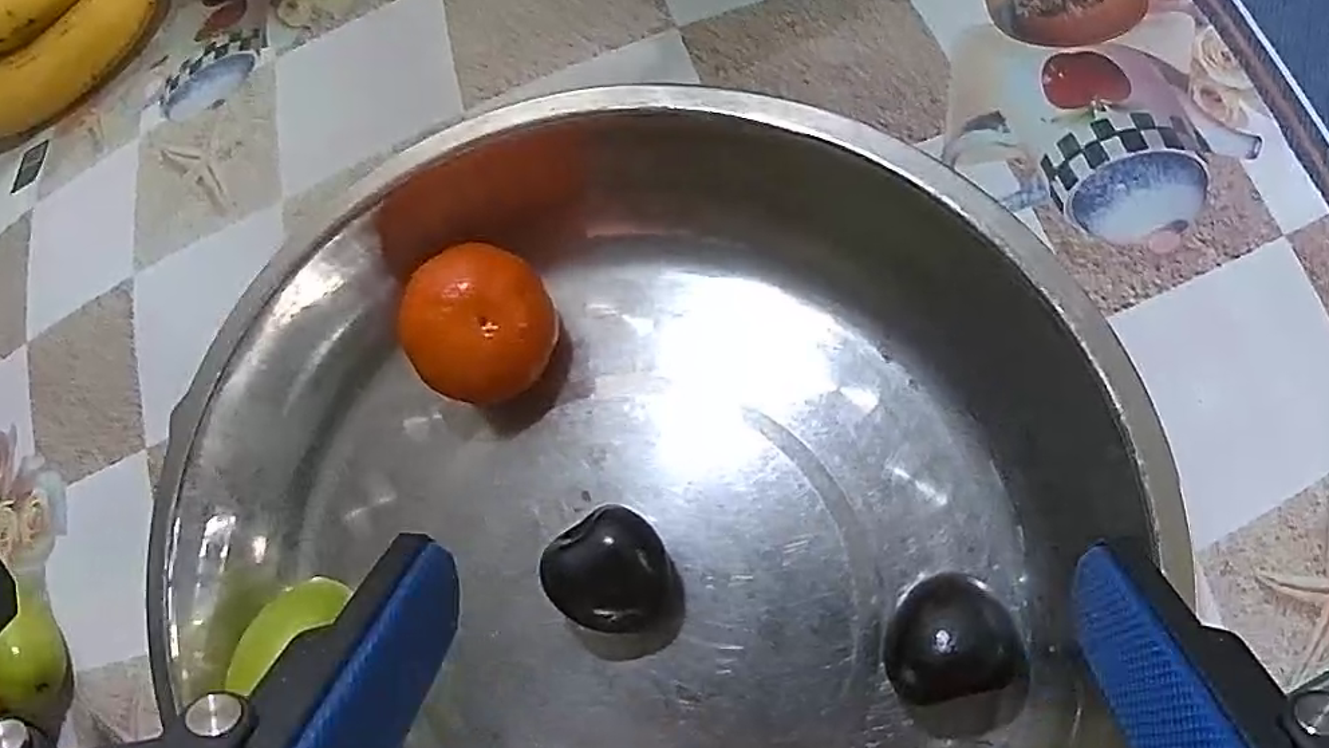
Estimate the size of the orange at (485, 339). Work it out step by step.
Actual span ≈ 3.6 cm
Opposite edges: (437, 255), (517, 395)
Span in pixels = √((517 − 437)² + (395 − 255)²) = 161 px
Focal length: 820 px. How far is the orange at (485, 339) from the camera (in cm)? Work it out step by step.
Distance from the camera = focal length × actual span / span in pixels = 820 × 3.6 / 161 = 18.3 cm
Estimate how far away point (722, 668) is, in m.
0.169
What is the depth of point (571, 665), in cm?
17.1
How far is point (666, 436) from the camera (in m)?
0.188
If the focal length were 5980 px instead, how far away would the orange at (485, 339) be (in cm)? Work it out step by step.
Distance from the camera = focal length × actual span / span in pixels = 5980 × 3.6 / 161 = 133.7 cm
